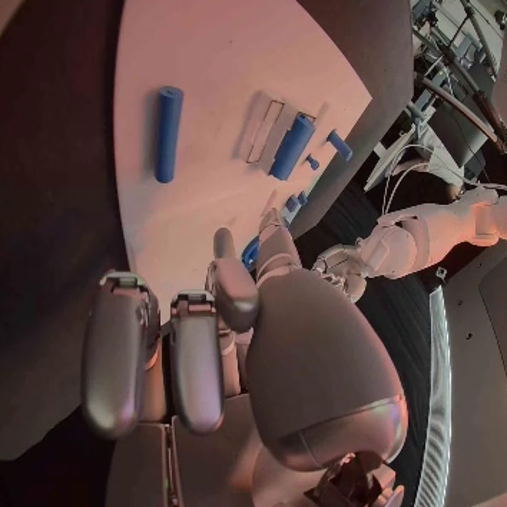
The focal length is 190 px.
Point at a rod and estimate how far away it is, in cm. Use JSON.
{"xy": [168, 131], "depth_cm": 8.9}
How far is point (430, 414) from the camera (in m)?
1.348
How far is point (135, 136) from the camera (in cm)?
8.8
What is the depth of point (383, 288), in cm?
165.0
